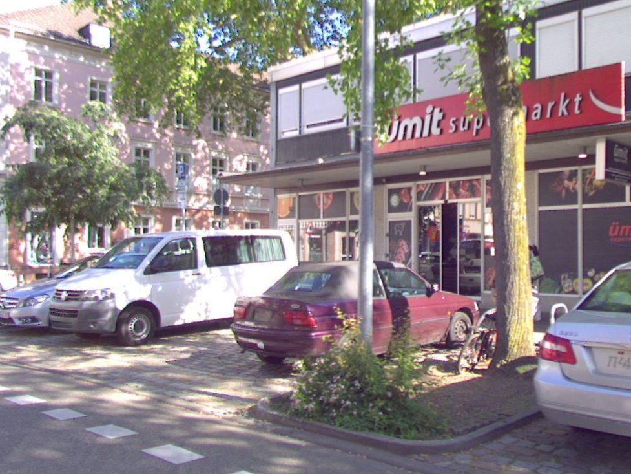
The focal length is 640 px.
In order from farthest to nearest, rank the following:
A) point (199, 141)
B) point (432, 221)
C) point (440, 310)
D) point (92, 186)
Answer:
1. point (199, 141)
2. point (432, 221)
3. point (92, 186)
4. point (440, 310)

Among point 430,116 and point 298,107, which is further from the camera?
point 298,107

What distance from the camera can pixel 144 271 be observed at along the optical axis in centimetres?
1147

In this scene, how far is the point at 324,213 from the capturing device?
63.3ft

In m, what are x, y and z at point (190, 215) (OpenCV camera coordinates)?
(-7.30, -1.27, 39.53)

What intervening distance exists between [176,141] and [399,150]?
87.5ft

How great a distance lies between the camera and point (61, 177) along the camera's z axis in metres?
16.9

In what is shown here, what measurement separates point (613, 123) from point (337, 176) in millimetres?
8806

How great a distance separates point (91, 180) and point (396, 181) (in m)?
7.61

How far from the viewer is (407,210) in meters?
16.9

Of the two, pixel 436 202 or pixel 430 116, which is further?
pixel 436 202

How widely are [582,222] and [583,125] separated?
9.52ft

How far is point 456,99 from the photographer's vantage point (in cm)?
1322

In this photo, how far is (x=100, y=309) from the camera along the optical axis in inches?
431

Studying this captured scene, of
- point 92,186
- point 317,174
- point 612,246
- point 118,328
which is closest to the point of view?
point 118,328

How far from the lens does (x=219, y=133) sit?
134ft

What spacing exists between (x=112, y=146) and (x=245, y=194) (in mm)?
23820

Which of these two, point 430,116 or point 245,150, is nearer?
point 430,116

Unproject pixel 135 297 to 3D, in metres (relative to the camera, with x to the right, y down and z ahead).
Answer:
(-2.99, 0.98, 11.29)

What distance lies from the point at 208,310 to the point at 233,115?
2407 cm

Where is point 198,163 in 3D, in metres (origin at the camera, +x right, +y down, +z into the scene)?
(-6.91, -4.30, 39.92)

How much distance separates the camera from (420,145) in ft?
45.6

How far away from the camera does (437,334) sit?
9.39 metres
